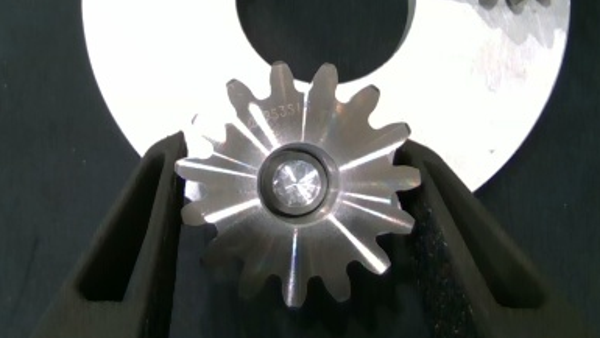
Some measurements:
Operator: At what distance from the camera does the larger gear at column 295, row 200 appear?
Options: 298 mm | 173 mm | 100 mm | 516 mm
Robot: 100 mm
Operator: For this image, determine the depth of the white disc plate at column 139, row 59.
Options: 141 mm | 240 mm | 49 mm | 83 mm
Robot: 141 mm
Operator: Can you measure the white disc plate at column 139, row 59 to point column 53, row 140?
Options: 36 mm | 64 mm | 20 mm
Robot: 36 mm
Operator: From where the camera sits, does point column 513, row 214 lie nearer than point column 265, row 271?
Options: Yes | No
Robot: No
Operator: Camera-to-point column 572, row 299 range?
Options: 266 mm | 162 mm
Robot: 162 mm
